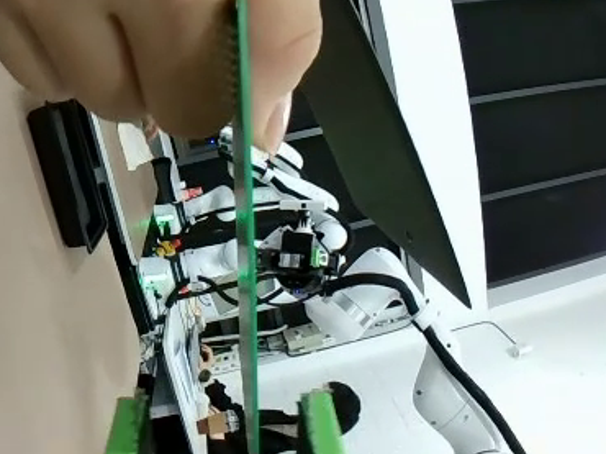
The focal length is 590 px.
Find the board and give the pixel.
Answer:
(243,274)

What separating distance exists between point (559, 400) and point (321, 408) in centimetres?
441.1

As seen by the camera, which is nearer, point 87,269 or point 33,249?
point 33,249

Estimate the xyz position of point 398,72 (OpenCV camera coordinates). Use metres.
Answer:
(0.780, -1.227, 4.613)

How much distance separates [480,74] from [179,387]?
4.050 metres

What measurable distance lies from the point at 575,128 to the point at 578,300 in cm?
161.6

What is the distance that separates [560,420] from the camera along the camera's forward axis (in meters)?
3.764

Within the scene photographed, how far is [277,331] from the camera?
511.0cm

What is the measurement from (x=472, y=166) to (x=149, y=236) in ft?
11.182

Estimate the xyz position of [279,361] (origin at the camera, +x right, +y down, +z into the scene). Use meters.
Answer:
(-0.196, 1.167, 5.079)

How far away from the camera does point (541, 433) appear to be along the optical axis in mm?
3693

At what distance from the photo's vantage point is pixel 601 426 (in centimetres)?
359.4

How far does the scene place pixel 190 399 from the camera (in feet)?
6.895

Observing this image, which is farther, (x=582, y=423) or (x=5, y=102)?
(x=582, y=423)

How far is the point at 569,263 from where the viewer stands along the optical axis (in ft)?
18.458

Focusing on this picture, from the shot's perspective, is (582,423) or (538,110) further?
(538,110)

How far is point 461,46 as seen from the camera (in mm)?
4853

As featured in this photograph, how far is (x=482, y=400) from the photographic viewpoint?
914 mm
